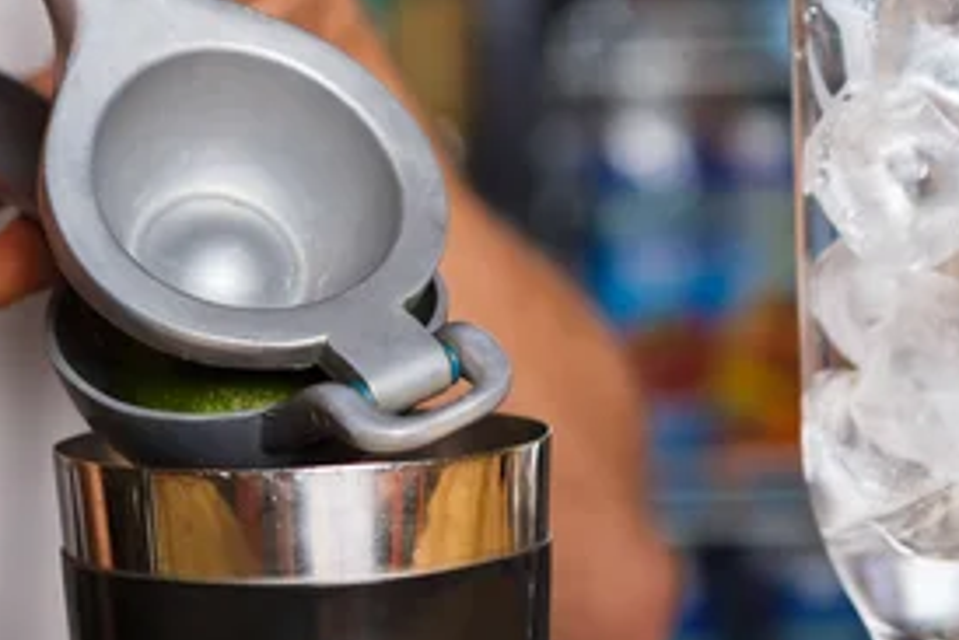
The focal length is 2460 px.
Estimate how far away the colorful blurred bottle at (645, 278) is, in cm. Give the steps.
Edges: (659, 105), (659, 448)
Actual span ~ 37.9 cm
Apparent span = 448 - 105 = 343 px
Distance = focal length * actual span / apparent span = 2460 * 37.9 / 343 = 271.8 cm
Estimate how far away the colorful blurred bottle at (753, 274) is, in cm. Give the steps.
Edges: (753, 106), (753, 443)
Actual span ~ 37.1 cm
Apparent span = 443 - 106 = 337 px
Distance = focal length * actual span / apparent span = 2460 * 37.1 / 337 = 270.8 cm
